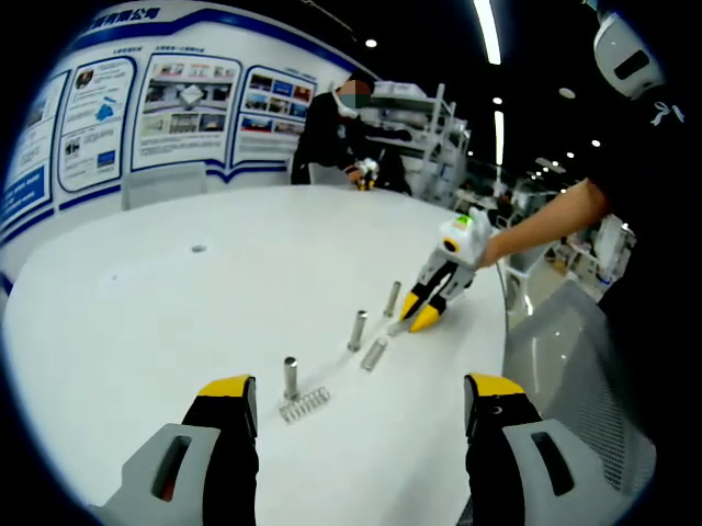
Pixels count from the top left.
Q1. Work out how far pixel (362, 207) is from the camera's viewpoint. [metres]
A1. about 1.051m

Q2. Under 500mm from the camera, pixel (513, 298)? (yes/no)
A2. no

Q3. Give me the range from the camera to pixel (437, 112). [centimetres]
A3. about 181.4cm

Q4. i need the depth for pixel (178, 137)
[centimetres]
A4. about 129.8cm

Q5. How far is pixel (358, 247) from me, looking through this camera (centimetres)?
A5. about 59.7cm

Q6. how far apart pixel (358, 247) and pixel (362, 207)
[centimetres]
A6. about 50.9cm

